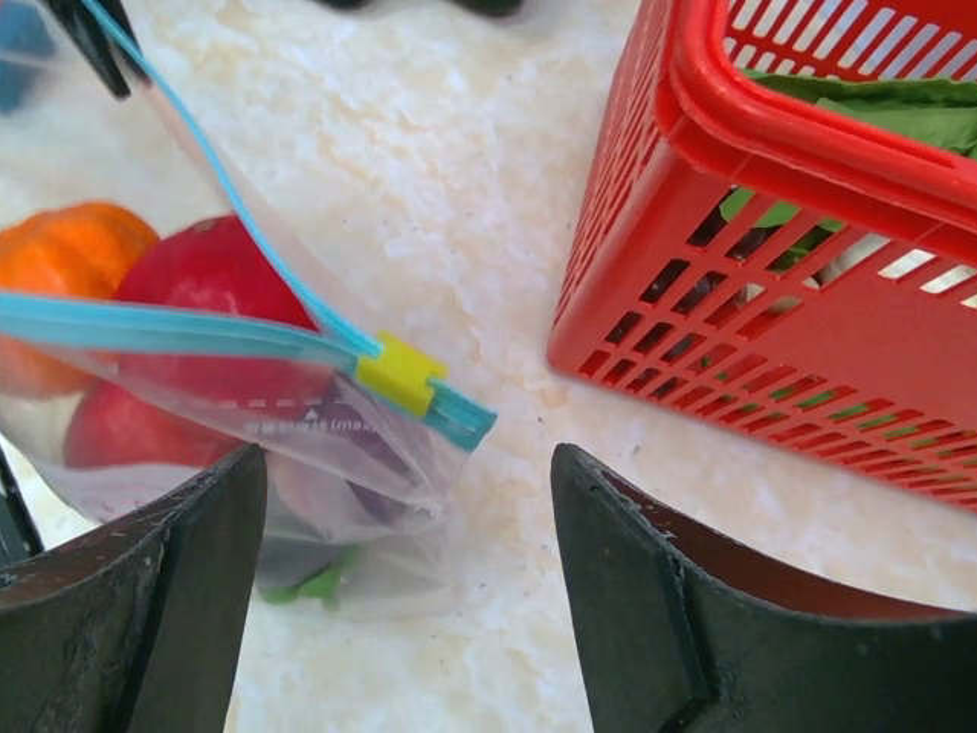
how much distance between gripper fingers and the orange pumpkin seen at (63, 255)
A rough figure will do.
Approx. 15 centimetres

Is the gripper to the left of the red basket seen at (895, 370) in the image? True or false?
True

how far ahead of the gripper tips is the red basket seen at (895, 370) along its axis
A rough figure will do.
Approx. 9 centimetres

